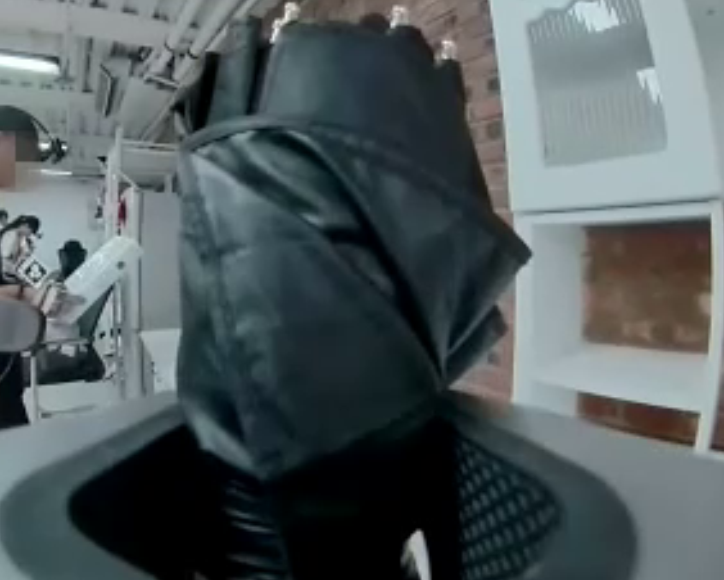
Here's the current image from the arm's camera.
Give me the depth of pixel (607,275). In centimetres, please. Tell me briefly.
From the lens, pixel (607,275) is about 75.3 cm away.
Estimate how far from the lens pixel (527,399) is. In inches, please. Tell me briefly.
The distance from the camera to pixel (527,399) is 24.2 in.
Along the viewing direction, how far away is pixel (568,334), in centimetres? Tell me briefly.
The distance from the camera to pixel (568,334) is 70.7 cm.
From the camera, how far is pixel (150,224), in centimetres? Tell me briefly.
Measured from the camera, pixel (150,224) is 197.2 cm away.
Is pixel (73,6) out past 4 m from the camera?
no
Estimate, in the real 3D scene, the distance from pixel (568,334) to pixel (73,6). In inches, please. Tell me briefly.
Measured point to point, pixel (568,334) and pixel (73,6) are 125.3 in apart.
